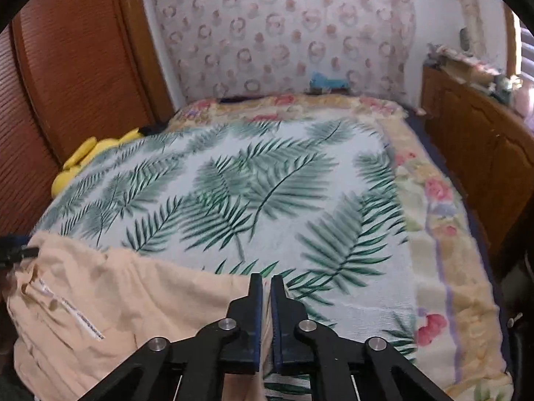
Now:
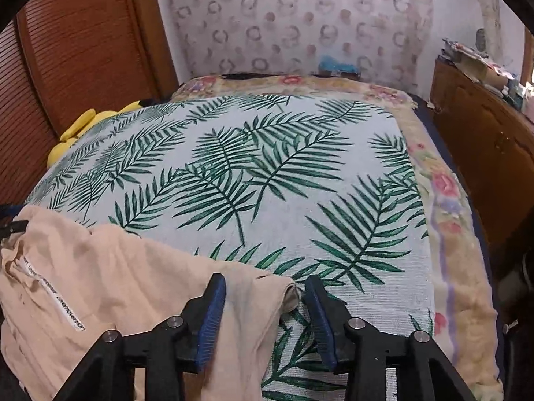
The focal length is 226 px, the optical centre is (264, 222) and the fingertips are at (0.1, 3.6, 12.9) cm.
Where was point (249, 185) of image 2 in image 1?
[246, 209]
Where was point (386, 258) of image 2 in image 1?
[368, 264]
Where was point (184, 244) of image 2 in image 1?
[192, 263]
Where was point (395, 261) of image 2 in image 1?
[377, 266]
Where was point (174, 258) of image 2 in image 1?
[184, 275]
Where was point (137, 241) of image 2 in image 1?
[150, 261]
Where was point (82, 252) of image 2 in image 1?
[99, 273]
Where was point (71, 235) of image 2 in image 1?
[87, 259]
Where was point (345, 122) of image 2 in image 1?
[332, 143]
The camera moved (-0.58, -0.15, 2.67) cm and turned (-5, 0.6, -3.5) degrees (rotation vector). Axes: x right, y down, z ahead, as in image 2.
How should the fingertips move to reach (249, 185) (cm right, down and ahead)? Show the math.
In image 1: (246, 209)
Lens distortion: small
Corrected for the turn = (246, 209) rotated by (5, -0.6, 3.5) degrees = (245, 188)
Shift in x = 245 − 249 = -4 px, too small to triangulate
Estimated depth ≈ 19.8 cm
Right of the camera = (x − centre x) × depth ÷ focal length = (249 − 264) × 19.8 ÷ 226 = -1.3 cm
Down from the camera = (y − centre y) × depth ÷ focal length = (185 − 222) × 19.8 ÷ 226 = -3.2 cm
From the fingertips = (right, down, depth) − fingertips = (-1.3, -3.2, 19.8) − (0.1, 3.6, 12.9) = (-1.4, -6.8, 6.9) cm
Is that point where the fingertips would close? no
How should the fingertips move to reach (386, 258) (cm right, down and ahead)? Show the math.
In image 1: (368, 264)
Lens distortion: too large to triangulate
Estimated depth ≈ 13.9 cm
Right of the camera ≈ 8.4 cm
Down from the camera ≈ 2.5 cm
From the fingertips = (right, down, depth) − fingertips = (8.4, 2.5, 13.9) − (0.1, 3.6, 12.9) = (8.3, -1.1, 1.0) cm
Is that point where the fingertips would close? no
